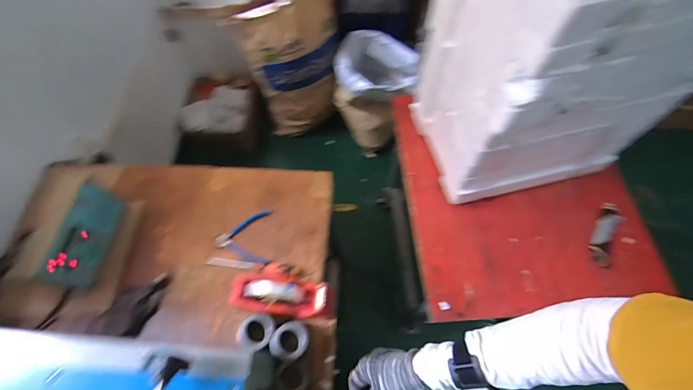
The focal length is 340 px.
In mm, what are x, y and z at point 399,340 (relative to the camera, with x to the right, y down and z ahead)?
(215, 597, 1393)

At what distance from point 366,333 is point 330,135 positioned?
36.50 inches

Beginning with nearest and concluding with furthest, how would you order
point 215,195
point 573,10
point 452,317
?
point 573,10 → point 452,317 → point 215,195

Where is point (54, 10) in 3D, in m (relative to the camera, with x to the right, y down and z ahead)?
(-0.759, -0.479, 0.892)

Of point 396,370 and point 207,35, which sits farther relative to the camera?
point 207,35

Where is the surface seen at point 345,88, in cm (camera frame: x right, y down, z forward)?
(-0.7, -44.2, 141.6)

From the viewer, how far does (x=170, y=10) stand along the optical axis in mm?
1432

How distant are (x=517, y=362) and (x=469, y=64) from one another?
17.61 inches

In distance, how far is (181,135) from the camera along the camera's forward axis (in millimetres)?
1514

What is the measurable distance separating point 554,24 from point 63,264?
3.089 ft

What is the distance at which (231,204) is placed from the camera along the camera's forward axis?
86.5 centimetres

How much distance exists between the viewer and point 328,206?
0.84 m

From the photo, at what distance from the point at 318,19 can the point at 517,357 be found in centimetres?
126.2

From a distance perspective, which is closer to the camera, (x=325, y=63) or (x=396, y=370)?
(x=396, y=370)

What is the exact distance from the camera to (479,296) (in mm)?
727

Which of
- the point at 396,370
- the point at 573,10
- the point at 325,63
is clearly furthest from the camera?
the point at 325,63

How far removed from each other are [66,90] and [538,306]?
4.314 feet

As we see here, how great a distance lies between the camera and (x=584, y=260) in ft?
2.46

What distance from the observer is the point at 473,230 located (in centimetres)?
76.8

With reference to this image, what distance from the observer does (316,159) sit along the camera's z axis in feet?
5.74

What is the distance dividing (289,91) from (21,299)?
108.1 cm

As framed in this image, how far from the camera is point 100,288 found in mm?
798

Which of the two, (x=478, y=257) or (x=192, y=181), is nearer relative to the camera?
(x=478, y=257)
